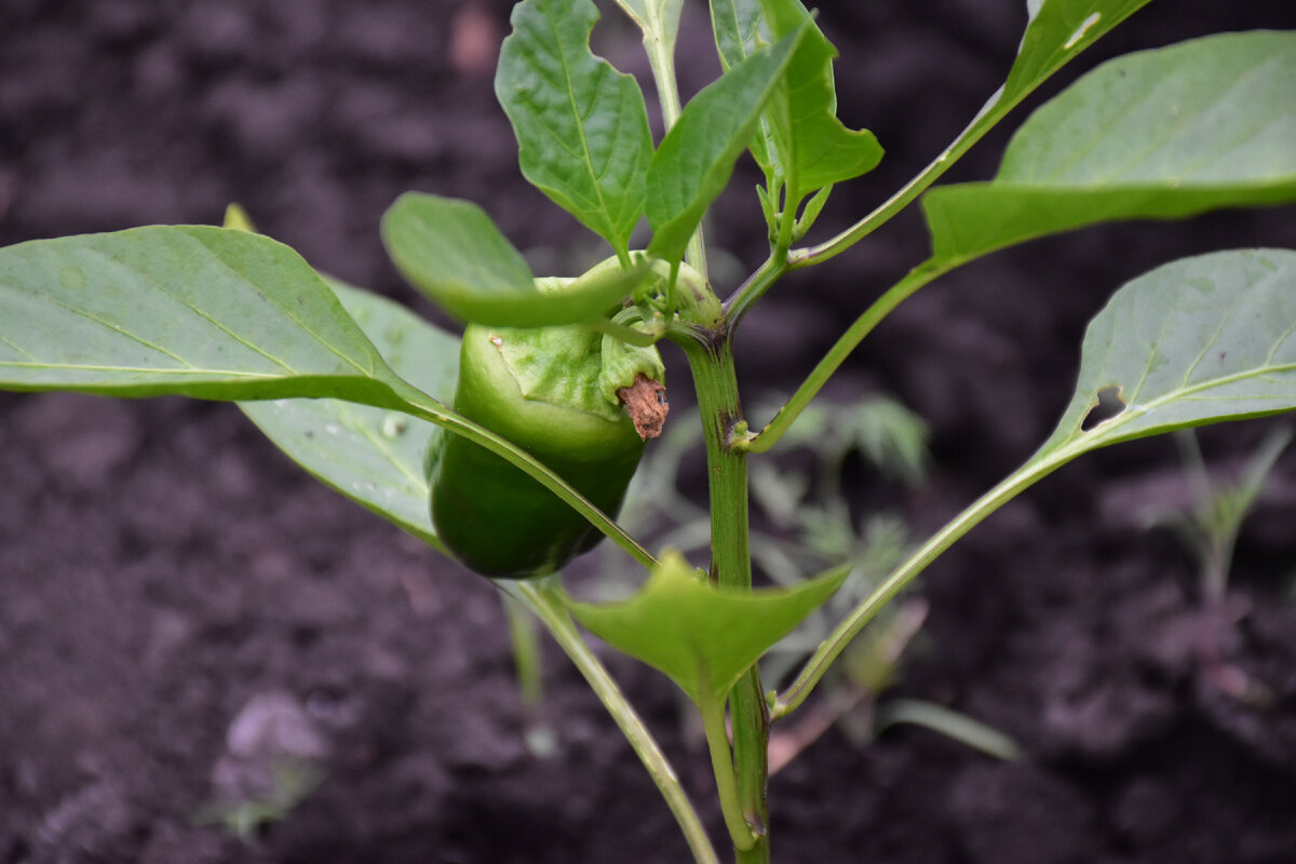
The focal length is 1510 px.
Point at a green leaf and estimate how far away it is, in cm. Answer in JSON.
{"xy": [701, 623], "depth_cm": 31.4}
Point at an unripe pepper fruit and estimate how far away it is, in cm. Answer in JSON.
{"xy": [549, 429], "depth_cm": 40.5}
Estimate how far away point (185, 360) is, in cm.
37.2
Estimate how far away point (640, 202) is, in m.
0.364
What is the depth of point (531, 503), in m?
0.450
